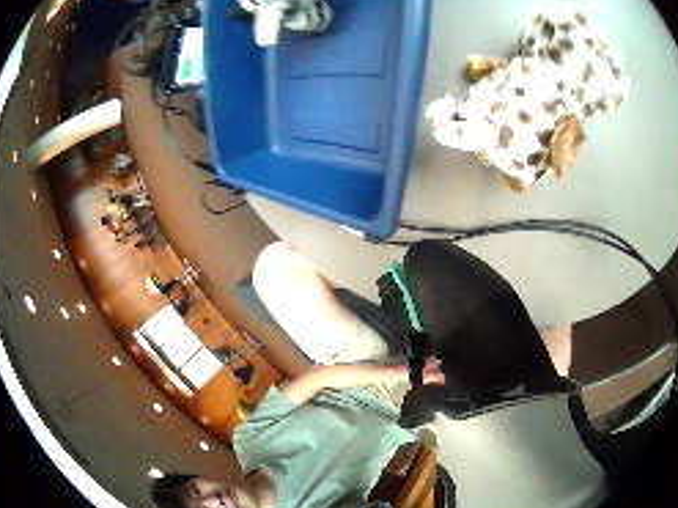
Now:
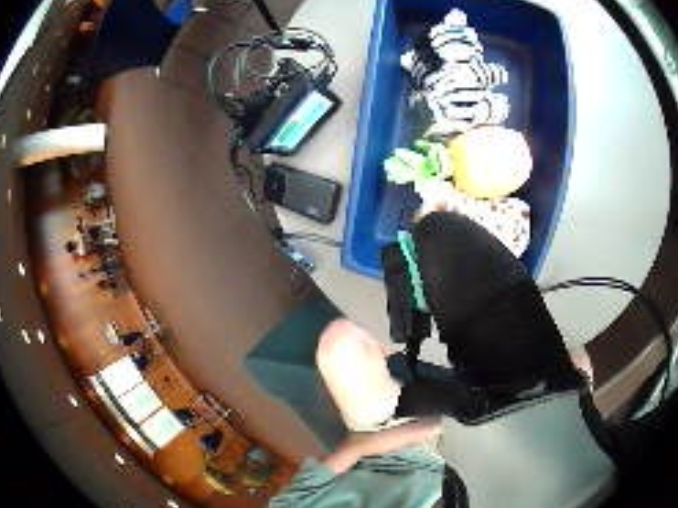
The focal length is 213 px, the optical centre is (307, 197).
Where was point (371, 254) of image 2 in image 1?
[259, 169]
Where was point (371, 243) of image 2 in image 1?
[270, 162]
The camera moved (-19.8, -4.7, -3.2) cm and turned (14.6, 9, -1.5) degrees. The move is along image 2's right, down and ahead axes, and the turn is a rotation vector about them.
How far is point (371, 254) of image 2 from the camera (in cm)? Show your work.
Same point in image 1: (259, 169)
Lens distortion: small
Corrected for the turn = (259, 169) rotated by (-14.6, -9, 1.5) degrees = (222, 222)
Disparity in x = 222 - 371 = -149 px
Pixels from centre = 222 - 307 = -85 px
Depth = (focal length * move right - pixels from centre * move ahead) / disparity = (213 * (-19.8) - (-85) * (-3.2)) / (-149) = (-4217.4 - 272) / (-149) = -4489.4 / (-149) = 30.1 cm
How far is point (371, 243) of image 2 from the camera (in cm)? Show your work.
Same point in image 1: (270, 162)
Lens distortion: small
Corrected for the turn = (270, 162) rotated by (-14.6, -9, 1.5) degrees = (235, 215)
Disparity in x = 235 - 371 = -136 px
Pixels from centre = 235 - 307 = -72 px
Depth = (focal length * move right - pixels from centre * move ahead) / disparity = (213 * (-19.8) - (-72) * (-3.2)) / (-136) = (-4217.4 - 230.4) / (-136) = -4447.8 / (-136) = 32.7 cm
